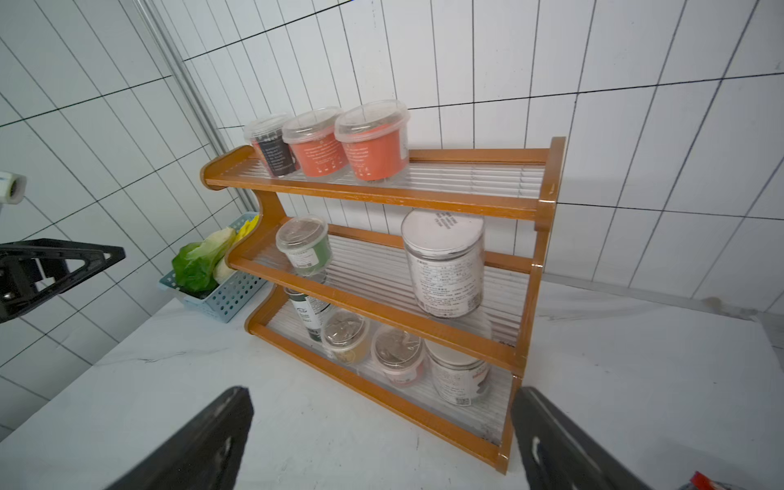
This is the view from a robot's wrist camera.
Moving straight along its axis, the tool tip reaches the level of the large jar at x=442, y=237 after 18 cm.
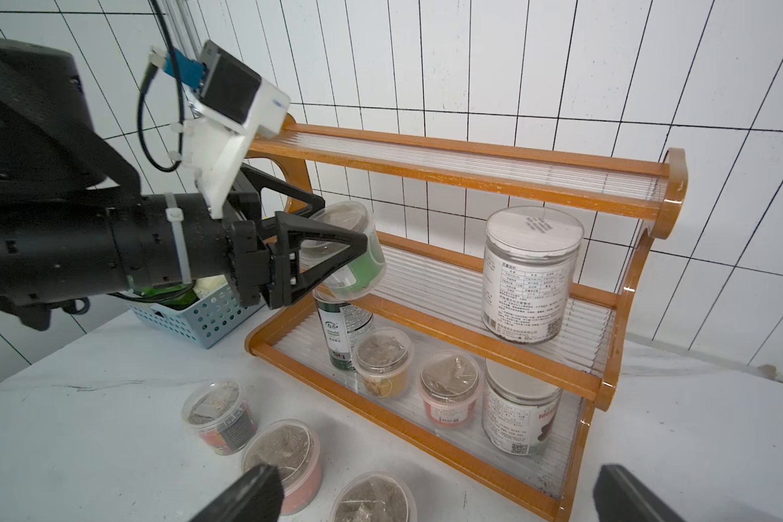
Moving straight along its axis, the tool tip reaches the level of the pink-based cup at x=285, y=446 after 18 cm.
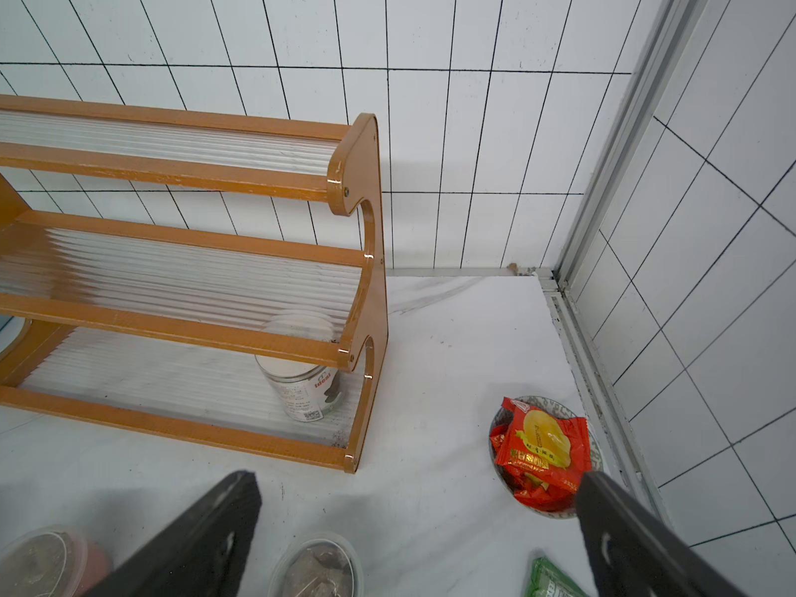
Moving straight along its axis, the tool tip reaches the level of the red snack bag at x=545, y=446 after 18 cm.
